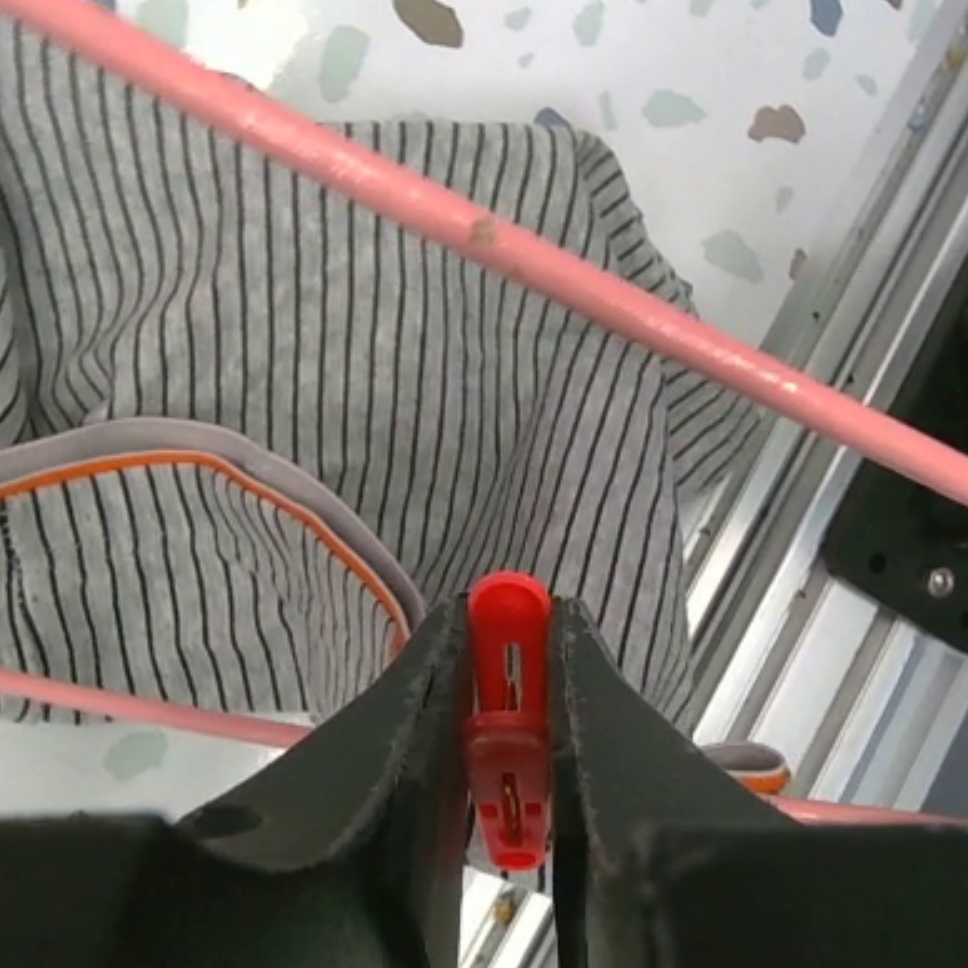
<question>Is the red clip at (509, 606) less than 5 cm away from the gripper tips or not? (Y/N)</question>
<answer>Y</answer>
